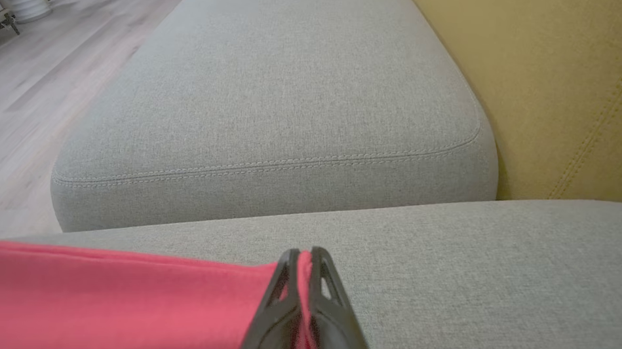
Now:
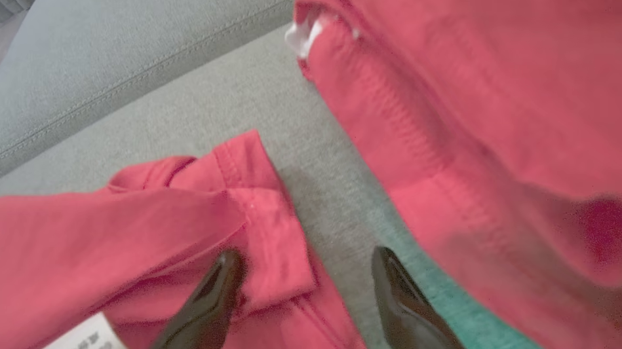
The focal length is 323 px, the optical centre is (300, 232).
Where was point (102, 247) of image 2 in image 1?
out of view
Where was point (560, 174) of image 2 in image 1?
out of view
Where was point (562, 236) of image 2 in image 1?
out of view
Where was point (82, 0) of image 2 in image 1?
[217, 50]
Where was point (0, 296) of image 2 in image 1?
out of view
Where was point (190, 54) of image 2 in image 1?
[293, 170]
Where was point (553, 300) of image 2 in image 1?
out of view
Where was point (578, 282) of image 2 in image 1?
out of view
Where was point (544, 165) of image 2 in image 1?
out of view
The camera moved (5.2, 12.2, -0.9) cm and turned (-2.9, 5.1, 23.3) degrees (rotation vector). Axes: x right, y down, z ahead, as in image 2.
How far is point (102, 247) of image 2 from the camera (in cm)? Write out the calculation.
Match in image 1: out of view, so can't triangulate
Estimated depth ≈ 10.4 cm
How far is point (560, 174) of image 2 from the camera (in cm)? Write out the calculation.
Match in image 1: out of view, so can't triangulate
Estimated depth ≈ 5.3 cm
